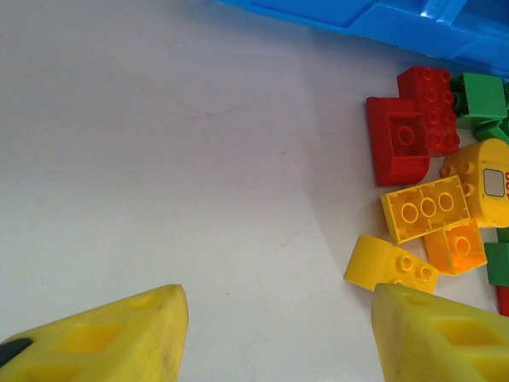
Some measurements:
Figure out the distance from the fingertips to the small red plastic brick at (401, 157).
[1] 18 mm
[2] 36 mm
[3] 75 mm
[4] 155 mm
[4]

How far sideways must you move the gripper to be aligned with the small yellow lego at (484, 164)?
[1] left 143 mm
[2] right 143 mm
[2]

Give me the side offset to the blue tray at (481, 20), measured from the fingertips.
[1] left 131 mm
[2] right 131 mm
[2]

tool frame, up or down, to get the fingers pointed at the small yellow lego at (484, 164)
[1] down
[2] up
[1]

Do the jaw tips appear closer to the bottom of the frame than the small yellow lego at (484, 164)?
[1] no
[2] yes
[2]

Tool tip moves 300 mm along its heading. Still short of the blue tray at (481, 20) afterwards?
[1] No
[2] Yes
[1]

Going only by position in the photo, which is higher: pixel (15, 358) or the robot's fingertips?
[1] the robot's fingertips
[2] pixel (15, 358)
[1]

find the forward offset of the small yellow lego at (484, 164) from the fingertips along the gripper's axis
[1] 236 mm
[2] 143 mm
[2]

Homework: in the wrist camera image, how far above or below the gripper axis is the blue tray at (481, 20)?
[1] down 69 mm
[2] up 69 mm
[2]

